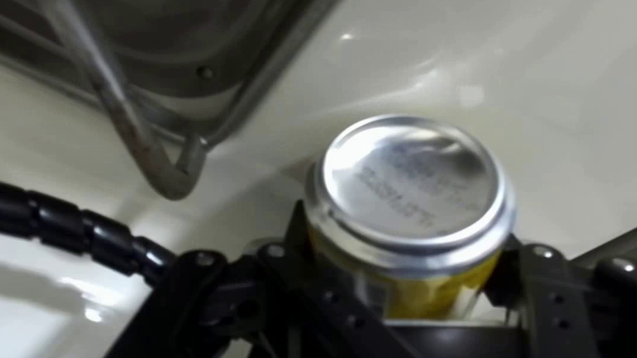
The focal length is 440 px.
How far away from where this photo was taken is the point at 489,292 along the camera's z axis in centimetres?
13.8

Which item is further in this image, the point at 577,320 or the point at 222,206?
the point at 222,206

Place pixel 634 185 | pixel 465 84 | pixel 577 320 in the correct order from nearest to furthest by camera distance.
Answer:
pixel 577 320 → pixel 465 84 → pixel 634 185

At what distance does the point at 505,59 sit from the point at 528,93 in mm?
16

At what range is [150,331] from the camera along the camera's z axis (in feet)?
0.29

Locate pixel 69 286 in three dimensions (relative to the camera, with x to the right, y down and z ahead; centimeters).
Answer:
(-10.9, 4.7, 18.9)

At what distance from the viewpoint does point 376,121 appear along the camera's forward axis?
0.476 ft

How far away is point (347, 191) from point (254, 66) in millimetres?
52

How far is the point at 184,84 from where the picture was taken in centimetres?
14.8

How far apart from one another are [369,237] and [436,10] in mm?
70

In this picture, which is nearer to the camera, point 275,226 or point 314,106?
point 314,106

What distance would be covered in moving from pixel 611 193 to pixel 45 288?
9.47 inches

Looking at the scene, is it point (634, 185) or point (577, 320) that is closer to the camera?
point (577, 320)

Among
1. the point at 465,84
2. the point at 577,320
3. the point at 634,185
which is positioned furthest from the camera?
the point at 634,185

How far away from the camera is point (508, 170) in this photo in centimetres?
17.3

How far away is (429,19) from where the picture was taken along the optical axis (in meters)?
0.13

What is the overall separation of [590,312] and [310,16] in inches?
4.43

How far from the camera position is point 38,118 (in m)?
0.15

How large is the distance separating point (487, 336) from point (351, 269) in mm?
41

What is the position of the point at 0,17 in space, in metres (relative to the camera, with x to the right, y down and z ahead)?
(-0.094, -0.048, 0.128)

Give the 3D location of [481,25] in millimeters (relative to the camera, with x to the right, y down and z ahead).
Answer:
(49, -46, 133)

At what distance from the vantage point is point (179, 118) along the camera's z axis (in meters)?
0.16

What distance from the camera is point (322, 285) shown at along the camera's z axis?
0.326 ft
